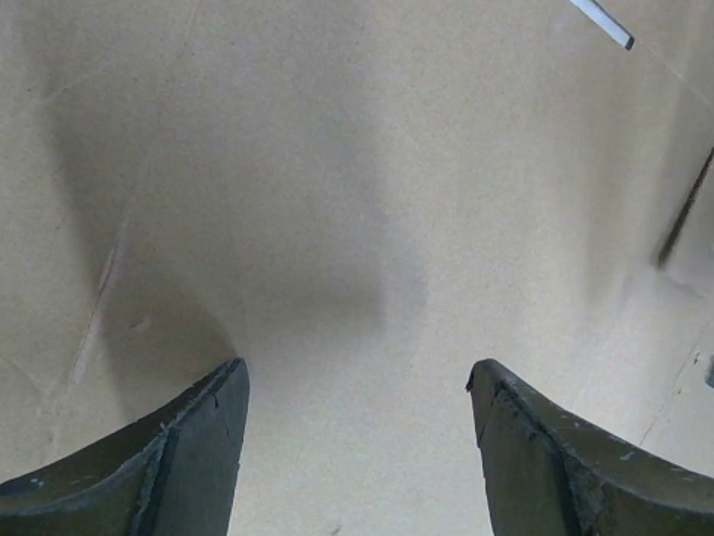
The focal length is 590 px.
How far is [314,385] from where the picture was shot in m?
0.164

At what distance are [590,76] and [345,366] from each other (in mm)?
112

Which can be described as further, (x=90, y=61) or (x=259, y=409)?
(x=259, y=409)

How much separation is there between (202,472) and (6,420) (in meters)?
0.054

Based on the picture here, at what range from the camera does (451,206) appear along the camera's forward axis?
0.167 meters

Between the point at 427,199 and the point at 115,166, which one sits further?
the point at 427,199

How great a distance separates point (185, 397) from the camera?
0.379 ft

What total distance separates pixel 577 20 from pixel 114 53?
123mm

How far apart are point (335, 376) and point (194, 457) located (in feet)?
0.223

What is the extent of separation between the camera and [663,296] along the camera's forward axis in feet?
0.753

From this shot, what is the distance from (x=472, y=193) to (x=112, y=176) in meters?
0.096

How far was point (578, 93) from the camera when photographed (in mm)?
175

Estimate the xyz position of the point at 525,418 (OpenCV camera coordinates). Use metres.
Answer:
(0.030, 0.027, 0.103)

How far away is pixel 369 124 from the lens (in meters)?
0.147

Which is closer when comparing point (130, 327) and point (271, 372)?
point (130, 327)

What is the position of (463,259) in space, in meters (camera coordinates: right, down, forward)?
(0.032, -0.003, 0.175)

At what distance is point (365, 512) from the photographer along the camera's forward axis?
7.51 inches

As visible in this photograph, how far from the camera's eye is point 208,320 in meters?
0.143

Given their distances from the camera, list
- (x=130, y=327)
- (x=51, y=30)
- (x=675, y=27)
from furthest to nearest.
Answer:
1. (x=675, y=27)
2. (x=130, y=327)
3. (x=51, y=30)

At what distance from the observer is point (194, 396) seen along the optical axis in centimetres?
11.6

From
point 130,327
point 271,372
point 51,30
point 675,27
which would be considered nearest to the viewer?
point 51,30

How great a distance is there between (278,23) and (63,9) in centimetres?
4.2

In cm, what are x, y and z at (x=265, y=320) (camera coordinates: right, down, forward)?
(-2.4, 1.4, 15.0)
